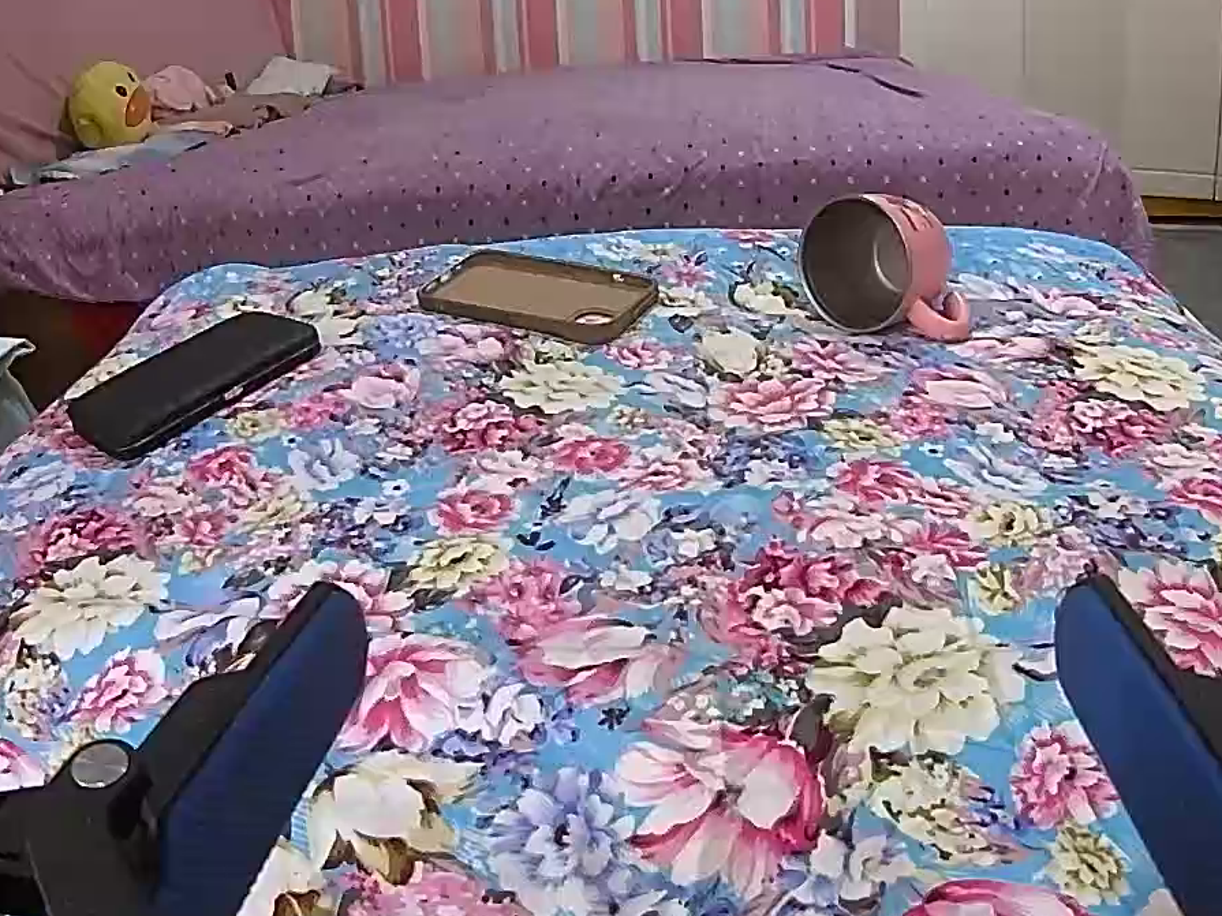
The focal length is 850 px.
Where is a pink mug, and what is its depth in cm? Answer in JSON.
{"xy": [875, 281], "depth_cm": 50.7}
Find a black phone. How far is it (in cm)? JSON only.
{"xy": [195, 381], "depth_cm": 40.5}
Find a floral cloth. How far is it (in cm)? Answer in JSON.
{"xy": [650, 578], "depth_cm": 28.5}
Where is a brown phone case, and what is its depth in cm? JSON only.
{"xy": [540, 292], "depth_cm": 52.9}
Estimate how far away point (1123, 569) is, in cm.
26.6
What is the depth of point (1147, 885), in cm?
15.7
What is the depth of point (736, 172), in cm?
112.2
